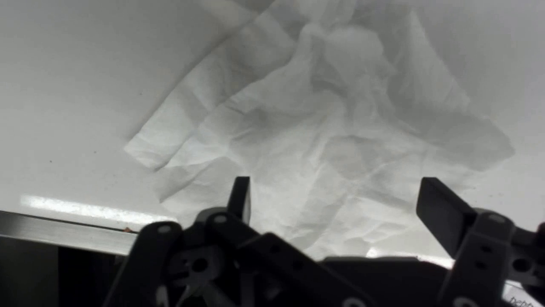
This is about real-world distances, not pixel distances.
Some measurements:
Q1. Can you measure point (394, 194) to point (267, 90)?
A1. The direct distance between point (394, 194) and point (267, 90) works out to 9.7cm.

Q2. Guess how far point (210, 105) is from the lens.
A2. Measured from the camera, point (210, 105) is 18.5cm away.

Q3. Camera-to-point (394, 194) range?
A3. Relative to the camera, point (394, 194) sits at a depth of 18.6cm.

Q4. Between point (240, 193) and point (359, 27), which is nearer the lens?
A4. Of point (359, 27) and point (240, 193), the camera is closer to point (240, 193).

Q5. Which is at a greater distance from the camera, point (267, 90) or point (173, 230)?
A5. Between point (173, 230) and point (267, 90), the one that lies farther from the camera is point (267, 90).

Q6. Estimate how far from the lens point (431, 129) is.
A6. Along the camera's viewing axis, point (431, 129) is 17.7cm out.

